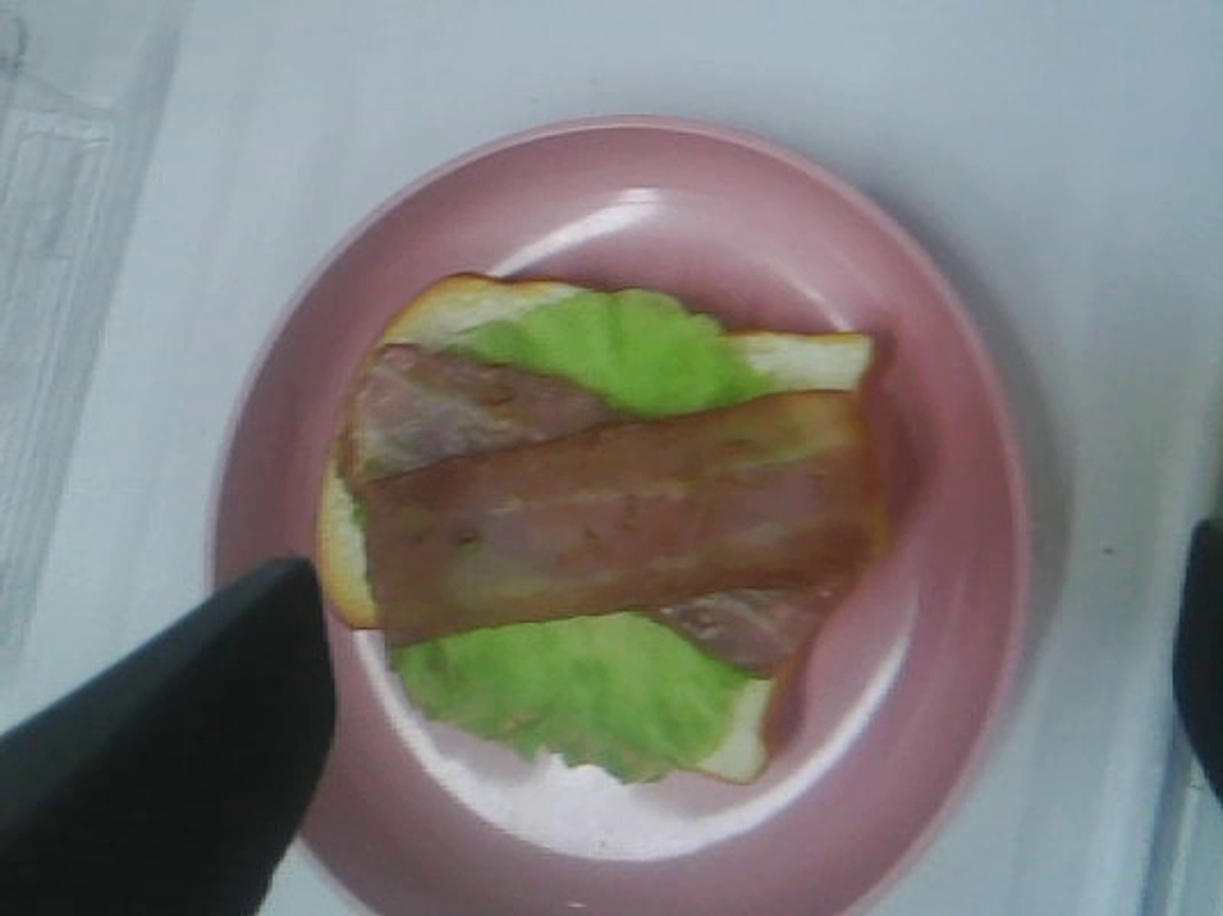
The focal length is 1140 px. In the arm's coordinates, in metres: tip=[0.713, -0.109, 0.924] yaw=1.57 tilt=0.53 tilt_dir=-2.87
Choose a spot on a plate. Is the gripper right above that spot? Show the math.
Plate: at (429, 818)
Spot straight below the gripper: (816, 553)
Error right in the image ~ -0.098 m
Error up in the image ~ -0.066 m
Image right, in the arm's axes = (cos(yaw), sin(yaw)) = (cos(1.57), sin(1.57)) = (0.001, 1.000)
Image up, in the arm's axes = (-sin(yaw), cos(yaw)) = (-1.000, 0.001)
Move = error right * image right + error up * image up = -0.098 * (0.001, 1.000) + (-0.066) * (-1.000, 0.001) = (0.066, -0.098) m
Goal = tip + move = (0.713, -0.109) + (0.066, -0.098) = (0.779, -0.207) m
Distance to move = sqrt(0.066**2 + (-0.098)**2) = 0.118 m
Lined up (within 0.02 m)? 0.118 >= 0.02, so no
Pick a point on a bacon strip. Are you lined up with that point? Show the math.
Bacon strip: at (619, 516)
Spot straight below the gripper: (816, 553)
Error right in the image ~ -0.046 m
Error up in the image ~ 0.008 m
Image right, in the arm's axes = (cos(yaw), sin(yaw)) = (cos(1.57), sin(1.57)) = (0.001, 1.000)
Image up, in the arm's axes = (-sin(yaw), cos(yaw)) = (-1.000, 0.001)
Move = error right * image right + error up * image up = -0.046 * (0.001, 1.000) + 0.008 * (-1.000, 0.001) = (-0.008, -0.046) m
Goal = tip + move = (0.713, -0.109) + (-0.008, -0.046) = (0.705, -0.155) m
Distance to move = sqrt((-0.008)**2 + (-0.046)**2) = 0.047 m
Lined up (within 0.02 m)? 0.047 >= 0.02, so no
